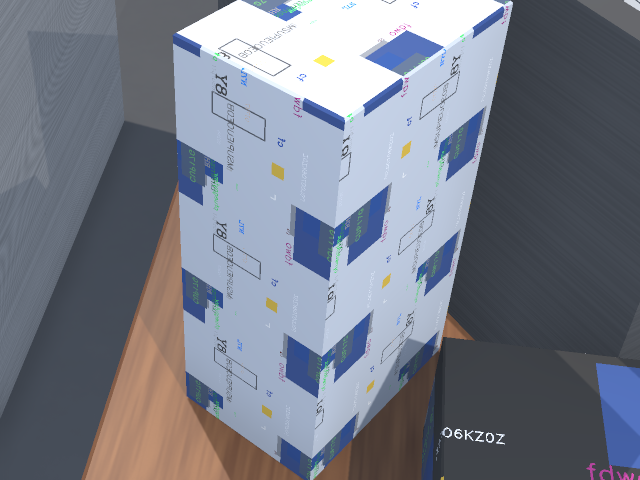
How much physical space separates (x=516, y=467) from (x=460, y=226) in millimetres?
99

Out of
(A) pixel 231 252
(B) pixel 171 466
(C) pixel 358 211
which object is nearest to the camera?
(C) pixel 358 211

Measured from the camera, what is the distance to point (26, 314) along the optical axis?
4.557 ft

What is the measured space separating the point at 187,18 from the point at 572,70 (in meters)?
1.848

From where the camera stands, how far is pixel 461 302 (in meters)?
0.444

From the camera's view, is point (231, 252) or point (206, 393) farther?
point (206, 393)

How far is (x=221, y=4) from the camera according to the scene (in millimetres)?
549

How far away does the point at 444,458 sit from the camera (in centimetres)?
32.8

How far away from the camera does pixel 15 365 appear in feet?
4.483

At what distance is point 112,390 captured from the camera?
413mm

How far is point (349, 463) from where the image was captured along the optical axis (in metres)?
0.393

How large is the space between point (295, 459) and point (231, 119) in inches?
5.66

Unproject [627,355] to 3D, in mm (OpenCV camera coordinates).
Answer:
(113, 42, 372)

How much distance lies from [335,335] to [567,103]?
0.367 feet

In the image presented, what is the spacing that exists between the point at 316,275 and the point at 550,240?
10.9 cm

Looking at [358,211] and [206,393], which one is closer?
[358,211]

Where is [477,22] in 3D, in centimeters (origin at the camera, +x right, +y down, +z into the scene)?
(4.9, -6.7, 31.4)

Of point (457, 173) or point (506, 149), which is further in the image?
point (506, 149)

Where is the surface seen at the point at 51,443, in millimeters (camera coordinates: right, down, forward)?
(-345, 262, 1305)

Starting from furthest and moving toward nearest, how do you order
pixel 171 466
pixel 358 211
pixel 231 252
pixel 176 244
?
pixel 176 244 > pixel 171 466 > pixel 231 252 > pixel 358 211

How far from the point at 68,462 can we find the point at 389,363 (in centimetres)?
98.4

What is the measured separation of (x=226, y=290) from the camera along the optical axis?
352mm

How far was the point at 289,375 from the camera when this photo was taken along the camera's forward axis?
354 mm
